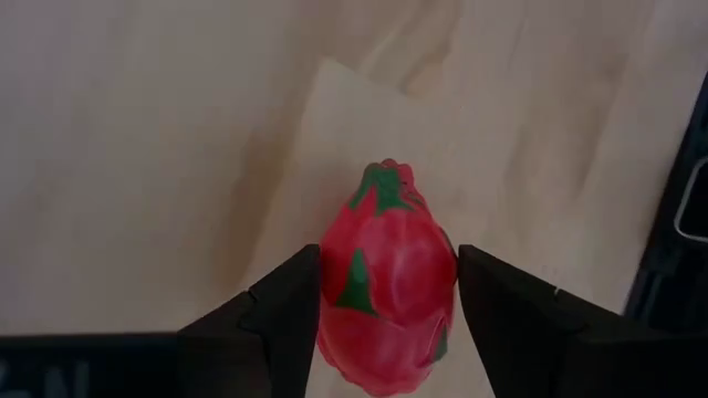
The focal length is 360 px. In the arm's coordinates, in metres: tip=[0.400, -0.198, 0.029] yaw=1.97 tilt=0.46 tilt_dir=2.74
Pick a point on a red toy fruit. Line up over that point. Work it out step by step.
Red toy fruit: at (386, 281)
Where the gripper would land: (389, 264)
Offset right in the image ~ -0.008 m
Offset up in the image ~ -0.001 m
Image right, in the arm's axes = (cos(yaw), sin(yaw)) = (cos(1.97), sin(1.97)) = (-0.389, 0.921)
Image up, in the arm's axes = (-sin(yaw), cos(yaw)) = (-0.921, -0.389)
Move = offset right * image right + offset up * image up = -0.008 * (-0.389, 0.921) + (-0.001) * (-0.921, -0.389) = (0.004, -0.007) m
New position = tip + move = (0.400, -0.198) + (0.004, -0.007) = (0.404, -0.205) m
Length of the move = sqrt(0.004**2 + (-0.007)**2) = 0.008 m
Already lined up (within 0.02 m)? 0.008 < 0.02, so yes
